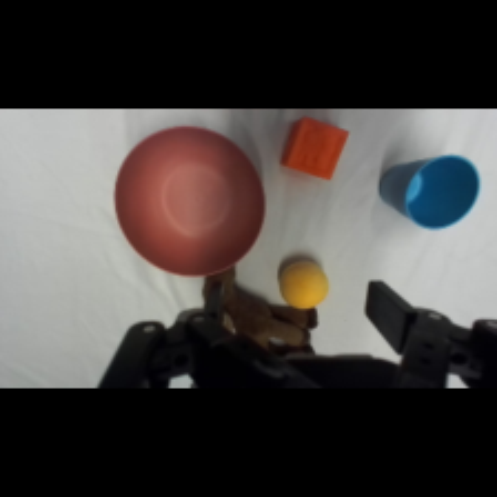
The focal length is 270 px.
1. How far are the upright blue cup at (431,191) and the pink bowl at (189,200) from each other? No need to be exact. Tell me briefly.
0.32m
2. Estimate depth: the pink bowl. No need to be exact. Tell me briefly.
The depth is 0.37m.
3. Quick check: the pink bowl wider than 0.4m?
No.
